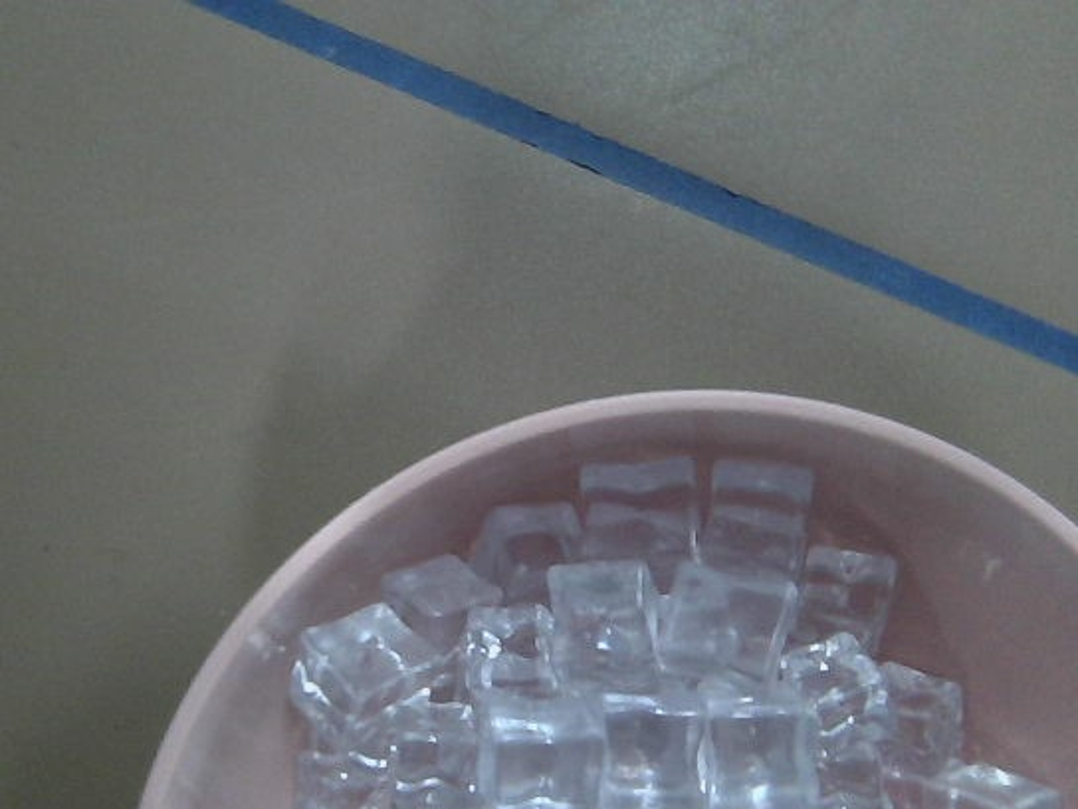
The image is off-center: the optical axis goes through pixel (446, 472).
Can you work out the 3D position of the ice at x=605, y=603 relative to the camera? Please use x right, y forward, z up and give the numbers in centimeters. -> (3.4, 19.4, -2.8)
